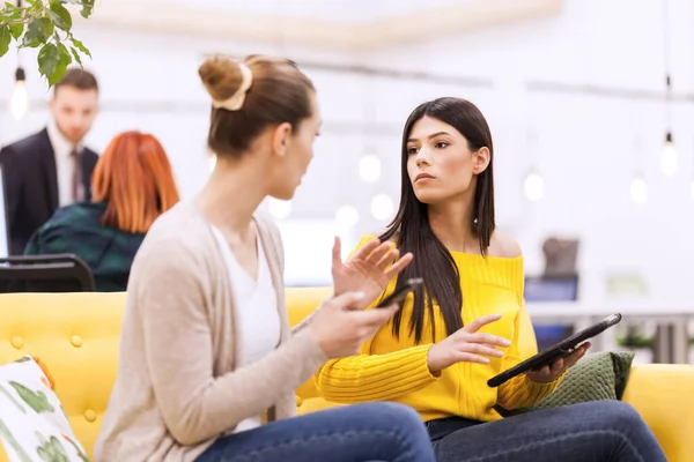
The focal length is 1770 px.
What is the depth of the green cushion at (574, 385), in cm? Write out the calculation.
Edge pixels: (495, 406), (626, 387)
Actual span ≈ 33.9 cm
Apparent span = √((626 − 495)² + (406 − 387)²) = 132 px
Depth = focal length × actual span / apparent span = 1770 × 33.9 / 132 = 454.6 cm
